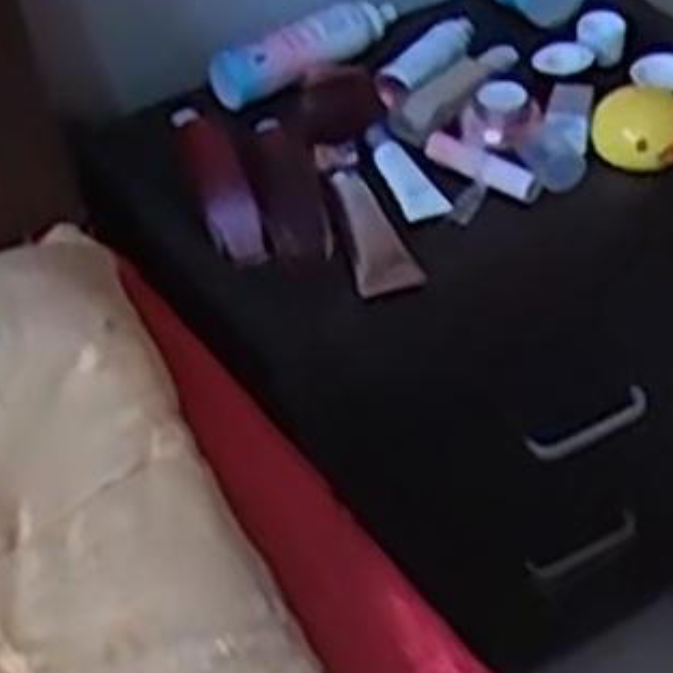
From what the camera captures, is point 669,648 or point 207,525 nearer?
point 207,525

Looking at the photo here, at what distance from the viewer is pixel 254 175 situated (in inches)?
44.29

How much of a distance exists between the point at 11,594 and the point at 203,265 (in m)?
0.493

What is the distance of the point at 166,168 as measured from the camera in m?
1.223

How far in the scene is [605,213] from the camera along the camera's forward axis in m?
1.154

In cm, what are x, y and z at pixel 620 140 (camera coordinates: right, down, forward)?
(20.2, -13.9, 115.7)

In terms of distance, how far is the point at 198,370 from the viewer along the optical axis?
2.882 feet

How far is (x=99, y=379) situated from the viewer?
2.744ft

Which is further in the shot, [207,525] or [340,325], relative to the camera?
[340,325]

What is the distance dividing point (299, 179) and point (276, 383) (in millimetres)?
199

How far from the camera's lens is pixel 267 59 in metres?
1.226

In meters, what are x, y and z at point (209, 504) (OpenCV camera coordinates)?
(-0.062, 0.081, 0.807)

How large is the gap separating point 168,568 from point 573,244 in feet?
1.572

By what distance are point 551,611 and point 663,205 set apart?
346mm

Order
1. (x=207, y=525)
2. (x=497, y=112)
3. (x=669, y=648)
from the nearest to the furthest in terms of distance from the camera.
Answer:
(x=207, y=525)
(x=497, y=112)
(x=669, y=648)

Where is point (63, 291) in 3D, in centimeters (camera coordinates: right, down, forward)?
(-14.4, -2.4, 87.5)

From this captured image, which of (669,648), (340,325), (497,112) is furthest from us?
(669,648)

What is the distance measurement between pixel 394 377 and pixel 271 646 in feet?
1.172

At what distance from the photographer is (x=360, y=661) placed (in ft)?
2.576

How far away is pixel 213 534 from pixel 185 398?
88 millimetres

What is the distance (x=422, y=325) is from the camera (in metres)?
1.079

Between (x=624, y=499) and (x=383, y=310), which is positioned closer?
(x=383, y=310)

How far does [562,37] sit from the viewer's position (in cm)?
126.9
